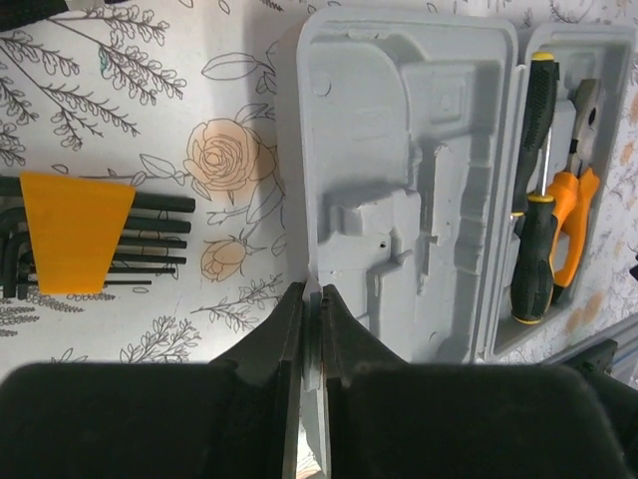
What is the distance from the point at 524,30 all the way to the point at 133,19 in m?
0.178

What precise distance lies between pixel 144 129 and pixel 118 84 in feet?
0.047

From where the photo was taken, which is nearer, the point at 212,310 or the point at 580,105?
the point at 212,310

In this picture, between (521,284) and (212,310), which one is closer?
(212,310)

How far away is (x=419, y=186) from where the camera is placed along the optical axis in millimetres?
185

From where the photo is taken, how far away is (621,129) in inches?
12.36

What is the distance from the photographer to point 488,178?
0.196 meters

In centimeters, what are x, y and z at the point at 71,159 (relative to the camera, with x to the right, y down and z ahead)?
(-7.5, -2.5, 11.4)

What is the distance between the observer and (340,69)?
0.145 m

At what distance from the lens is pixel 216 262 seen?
5.93 inches

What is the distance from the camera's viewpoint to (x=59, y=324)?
0.413ft

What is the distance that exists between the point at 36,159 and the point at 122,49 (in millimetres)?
40

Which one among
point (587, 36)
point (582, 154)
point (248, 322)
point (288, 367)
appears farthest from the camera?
point (582, 154)

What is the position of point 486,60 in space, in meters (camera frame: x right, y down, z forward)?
(0.074, -0.082, 0.172)

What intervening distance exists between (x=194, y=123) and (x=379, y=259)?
97 mm

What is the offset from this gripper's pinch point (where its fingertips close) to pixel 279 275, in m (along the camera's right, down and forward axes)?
(-0.014, -0.005, 0.020)

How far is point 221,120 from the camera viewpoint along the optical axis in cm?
13.6

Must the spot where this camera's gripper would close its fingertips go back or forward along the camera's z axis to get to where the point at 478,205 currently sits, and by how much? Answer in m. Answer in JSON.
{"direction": "forward", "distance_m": 0.054}

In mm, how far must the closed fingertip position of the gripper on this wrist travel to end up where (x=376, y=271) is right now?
40

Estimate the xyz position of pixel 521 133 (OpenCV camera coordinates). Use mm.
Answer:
(107, -59, 204)

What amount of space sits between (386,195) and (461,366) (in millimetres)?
131

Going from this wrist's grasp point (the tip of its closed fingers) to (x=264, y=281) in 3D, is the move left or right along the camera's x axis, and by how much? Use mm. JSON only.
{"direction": "left", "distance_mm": 20}

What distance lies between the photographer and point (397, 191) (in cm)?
16.4

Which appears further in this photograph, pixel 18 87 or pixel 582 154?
pixel 582 154

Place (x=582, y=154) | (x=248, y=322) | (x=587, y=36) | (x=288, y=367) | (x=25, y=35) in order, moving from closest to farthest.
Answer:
(x=288, y=367) → (x=25, y=35) → (x=248, y=322) → (x=587, y=36) → (x=582, y=154)

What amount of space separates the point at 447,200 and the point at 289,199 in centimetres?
9.3

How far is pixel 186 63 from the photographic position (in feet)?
0.407
